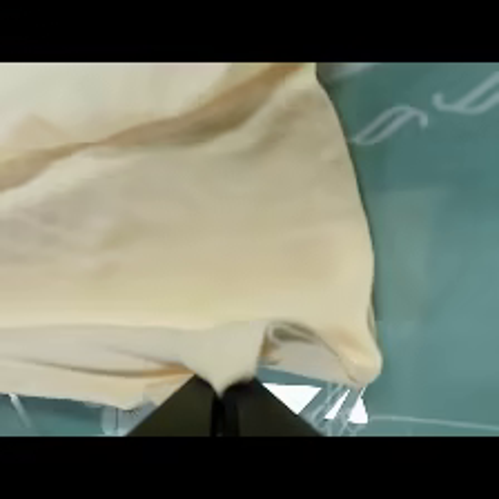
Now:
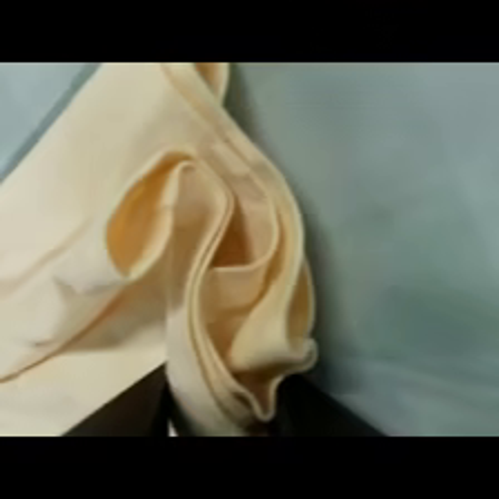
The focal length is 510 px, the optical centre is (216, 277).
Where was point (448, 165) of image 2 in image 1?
out of view
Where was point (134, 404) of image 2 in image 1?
on the gripper
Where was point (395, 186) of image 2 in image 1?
out of view
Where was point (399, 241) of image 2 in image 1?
out of view
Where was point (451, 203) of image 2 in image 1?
out of view
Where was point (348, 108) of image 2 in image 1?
out of view
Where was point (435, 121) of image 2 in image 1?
out of view
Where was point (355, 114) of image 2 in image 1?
out of view
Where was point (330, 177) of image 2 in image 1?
out of view
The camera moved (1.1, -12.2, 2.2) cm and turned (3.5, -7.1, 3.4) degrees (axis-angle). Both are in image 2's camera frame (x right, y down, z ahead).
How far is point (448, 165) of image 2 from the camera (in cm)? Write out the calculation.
Match in image 1: out of view, so can't triangulate
Depth ≈ 11.8 cm
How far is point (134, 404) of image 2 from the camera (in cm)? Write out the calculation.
Match in image 1: it moves with the camera, so can't triangulate
Depth ≈ 15.1 cm
